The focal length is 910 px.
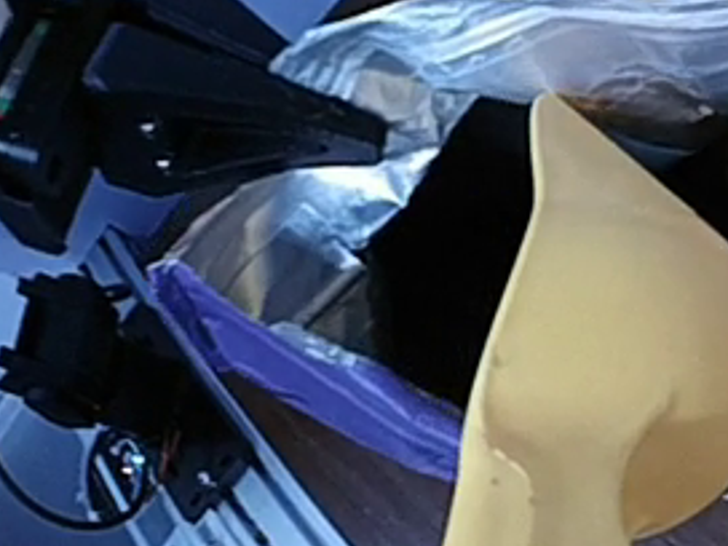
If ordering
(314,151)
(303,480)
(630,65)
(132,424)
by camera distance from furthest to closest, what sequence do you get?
(132,424), (303,480), (314,151), (630,65)

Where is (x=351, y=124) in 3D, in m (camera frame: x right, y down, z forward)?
(-0.003, -0.038, 0.232)

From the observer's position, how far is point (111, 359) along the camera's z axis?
1.909 ft

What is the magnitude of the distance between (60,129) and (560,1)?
0.124 metres

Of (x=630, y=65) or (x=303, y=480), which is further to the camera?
(x=303, y=480)

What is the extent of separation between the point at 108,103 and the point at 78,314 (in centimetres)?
36.5

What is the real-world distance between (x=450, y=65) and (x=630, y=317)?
10.7cm

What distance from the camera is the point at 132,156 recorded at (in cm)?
25.0

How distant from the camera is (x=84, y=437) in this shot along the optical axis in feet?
2.312

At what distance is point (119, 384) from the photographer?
59.6cm

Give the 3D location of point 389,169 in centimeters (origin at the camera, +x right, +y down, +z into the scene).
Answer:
(0.7, -2.8, 24.6)

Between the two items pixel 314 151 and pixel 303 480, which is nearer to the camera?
pixel 314 151

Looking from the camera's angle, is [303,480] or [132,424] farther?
[132,424]

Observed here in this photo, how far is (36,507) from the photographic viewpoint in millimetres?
660

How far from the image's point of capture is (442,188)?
240mm

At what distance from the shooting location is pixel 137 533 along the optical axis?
622 millimetres

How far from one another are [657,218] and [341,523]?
0.423m

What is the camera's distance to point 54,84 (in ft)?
0.704

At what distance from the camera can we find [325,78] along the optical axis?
0.233 m

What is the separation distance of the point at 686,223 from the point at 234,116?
5.06 inches

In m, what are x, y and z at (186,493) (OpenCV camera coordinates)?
(-0.123, 0.151, 0.606)

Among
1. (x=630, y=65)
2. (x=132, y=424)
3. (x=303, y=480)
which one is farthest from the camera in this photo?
(x=132, y=424)

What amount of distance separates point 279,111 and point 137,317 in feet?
1.703
